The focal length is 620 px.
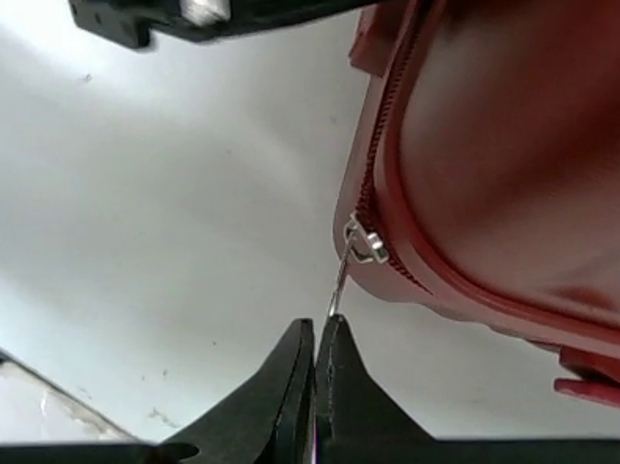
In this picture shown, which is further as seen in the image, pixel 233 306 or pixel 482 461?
pixel 233 306

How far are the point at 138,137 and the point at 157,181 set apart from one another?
0.072 ft

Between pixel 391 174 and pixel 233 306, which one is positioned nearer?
pixel 391 174

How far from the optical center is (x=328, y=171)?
290 millimetres

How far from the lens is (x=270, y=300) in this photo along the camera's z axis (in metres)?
0.277

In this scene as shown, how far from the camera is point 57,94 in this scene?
28.4cm

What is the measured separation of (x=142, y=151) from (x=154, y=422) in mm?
119

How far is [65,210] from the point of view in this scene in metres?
0.276

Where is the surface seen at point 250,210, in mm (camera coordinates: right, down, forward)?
(-27, -9, 283)

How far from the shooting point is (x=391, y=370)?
0.277 m

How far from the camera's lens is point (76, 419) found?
260 mm

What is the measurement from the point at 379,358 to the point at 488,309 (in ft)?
0.364

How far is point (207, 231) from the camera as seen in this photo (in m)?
0.280

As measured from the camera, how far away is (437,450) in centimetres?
3.3

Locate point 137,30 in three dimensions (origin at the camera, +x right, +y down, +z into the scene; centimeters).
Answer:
(-3.4, -3.9, 12.4)

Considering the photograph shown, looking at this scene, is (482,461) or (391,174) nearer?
(482,461)

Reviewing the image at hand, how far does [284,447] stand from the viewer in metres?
0.076

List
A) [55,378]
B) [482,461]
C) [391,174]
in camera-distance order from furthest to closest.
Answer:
[55,378]
[391,174]
[482,461]

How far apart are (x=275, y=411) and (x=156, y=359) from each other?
0.629 ft

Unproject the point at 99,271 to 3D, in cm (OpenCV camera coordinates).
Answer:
(-9.1, 1.8, 27.3)

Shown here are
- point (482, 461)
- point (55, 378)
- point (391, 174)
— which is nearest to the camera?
point (482, 461)

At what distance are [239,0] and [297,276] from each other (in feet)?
0.547
